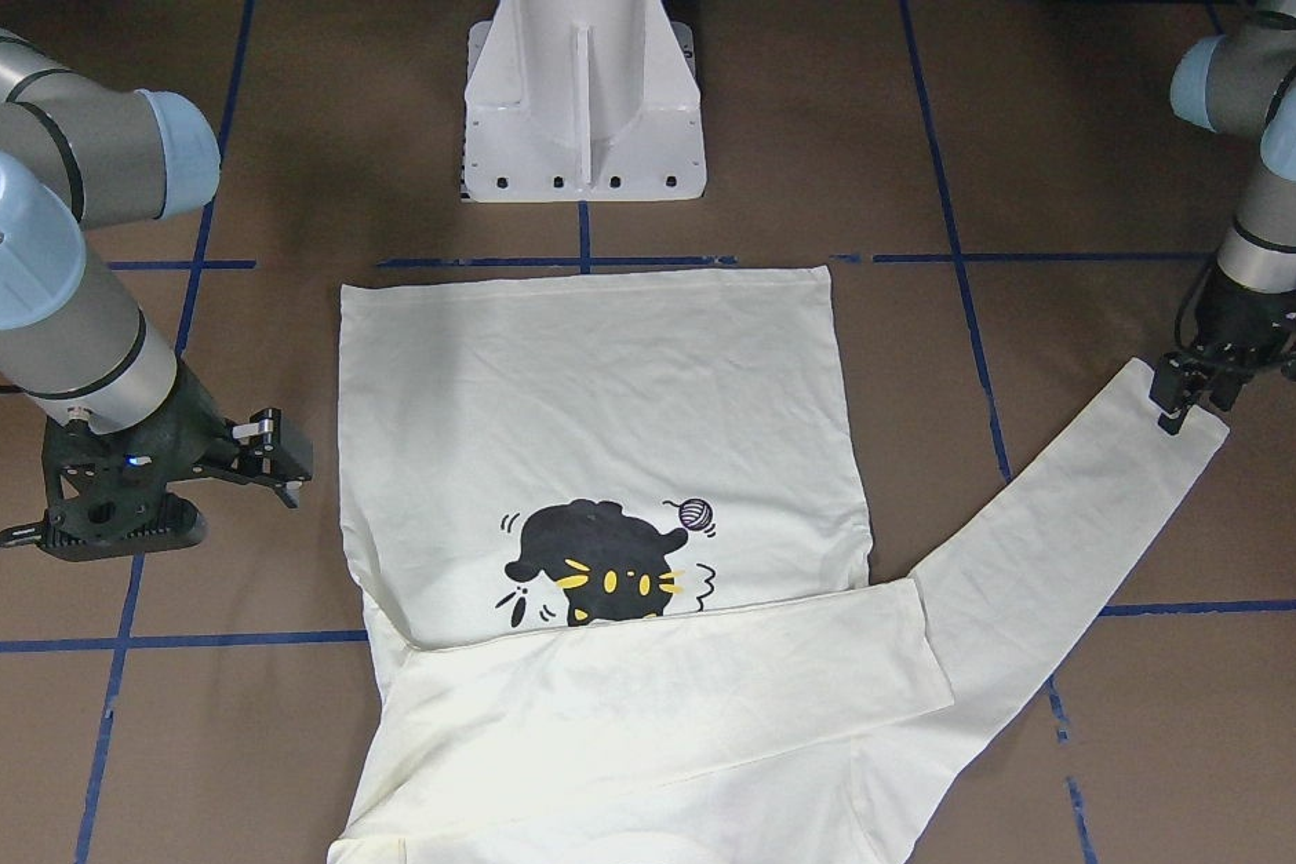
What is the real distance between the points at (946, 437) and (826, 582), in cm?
20.2
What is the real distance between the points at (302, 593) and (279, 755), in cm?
14.2
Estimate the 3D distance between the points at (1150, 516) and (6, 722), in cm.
102.3
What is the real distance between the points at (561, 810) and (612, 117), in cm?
71.0
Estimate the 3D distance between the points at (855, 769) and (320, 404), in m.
0.595
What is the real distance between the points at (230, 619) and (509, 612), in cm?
23.9
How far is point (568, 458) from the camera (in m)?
0.896
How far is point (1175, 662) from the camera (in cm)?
84.6
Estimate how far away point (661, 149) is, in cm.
105.7
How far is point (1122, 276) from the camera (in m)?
1.023
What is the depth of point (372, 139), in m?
1.060
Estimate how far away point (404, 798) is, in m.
0.746
